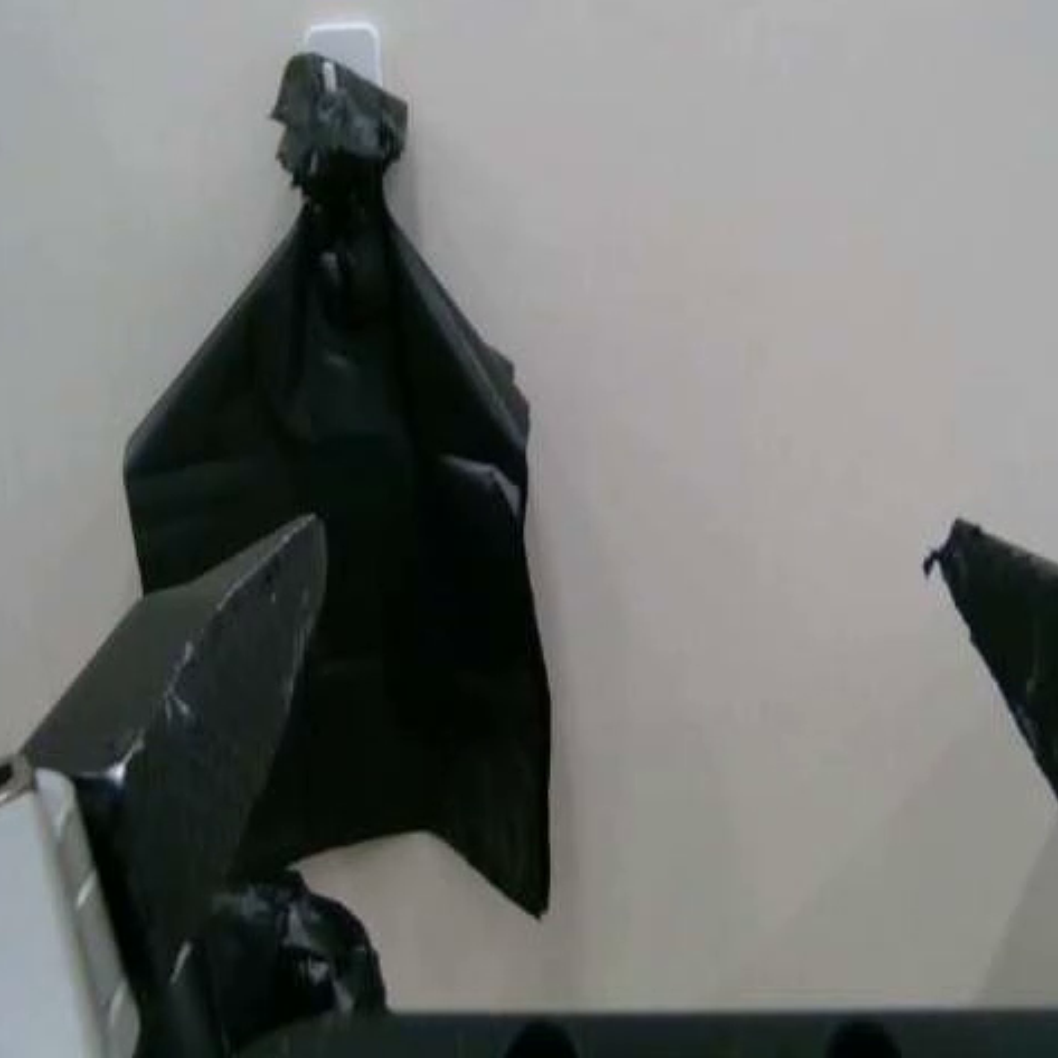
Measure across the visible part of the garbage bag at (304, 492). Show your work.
Real span: about 25.4 cm
Edges: (129, 506), (526, 476)
Span in the image = sqrt((526 - 129)^2 + (506 - 476)^2) = 398 px
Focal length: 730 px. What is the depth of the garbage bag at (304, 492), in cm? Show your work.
Depth = focal length * real span / span in the image = 730 * 25.4 / 398 = 46.6 cm
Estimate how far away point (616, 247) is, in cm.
49.4
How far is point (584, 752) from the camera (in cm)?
55.8
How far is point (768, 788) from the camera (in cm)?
55.7
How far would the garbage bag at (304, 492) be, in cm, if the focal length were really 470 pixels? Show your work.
Depth = focal length * real span / span in the image = 470 * 25.4 / 398 = 30.0 cm
